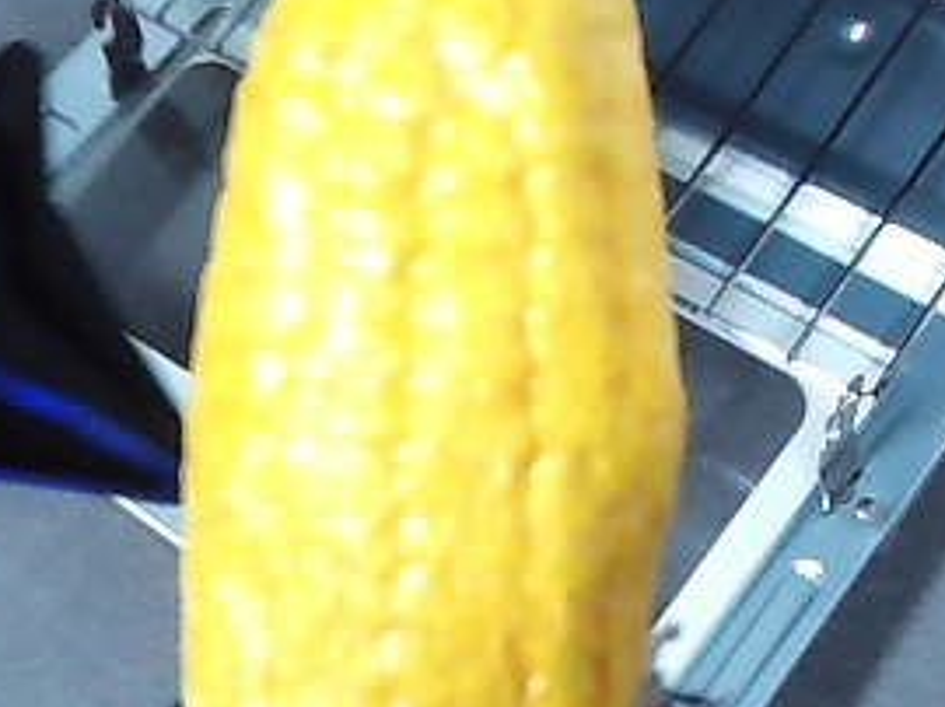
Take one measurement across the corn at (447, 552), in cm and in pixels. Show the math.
Real size ≈ 3.1 cm
Opposite edges: (186, 545), (659, 559)
Apparent size = √((659 - 186)² + (559 - 545)²) = 473 px
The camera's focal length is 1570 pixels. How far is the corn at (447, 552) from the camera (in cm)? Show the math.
Distance from the camera = focal length · real size / apparent size = 1570 · 3.1 / 473 = 10.3 cm
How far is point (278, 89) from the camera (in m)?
0.104
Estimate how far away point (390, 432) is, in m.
0.097
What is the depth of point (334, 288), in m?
0.099
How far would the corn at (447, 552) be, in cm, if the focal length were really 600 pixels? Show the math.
Distance from the camera = focal length · real size / apparent size = 600 · 3.1 / 473 = 3.9 cm
